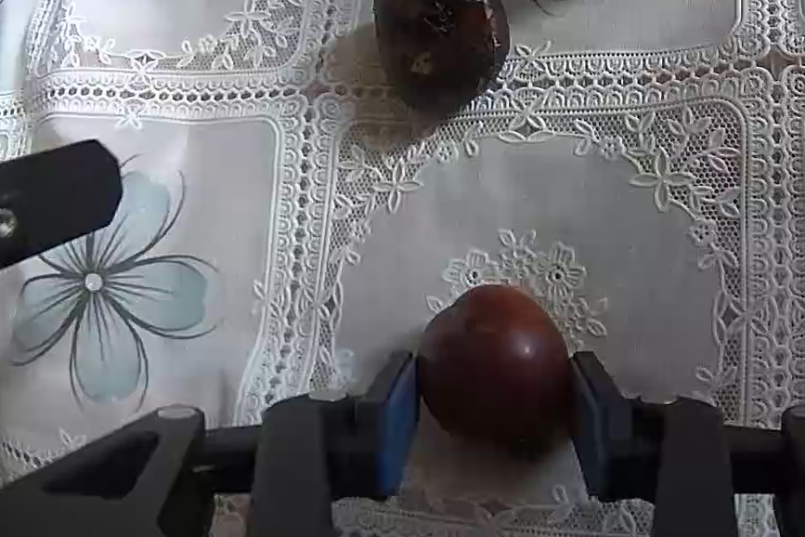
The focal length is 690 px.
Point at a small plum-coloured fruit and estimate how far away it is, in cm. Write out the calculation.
Location: (491, 359)
Endpoints: (494, 285), (494, 444)
Size in the image = 444 − 285 = 159 px
Actual size ≈ 3.2 cm
Depth = focal length × actual size ÷ size in the image = 690 × 3.2 ÷ 159 = 13.9 cm
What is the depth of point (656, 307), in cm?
17.0
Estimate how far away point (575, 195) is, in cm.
18.3
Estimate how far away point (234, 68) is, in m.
0.218
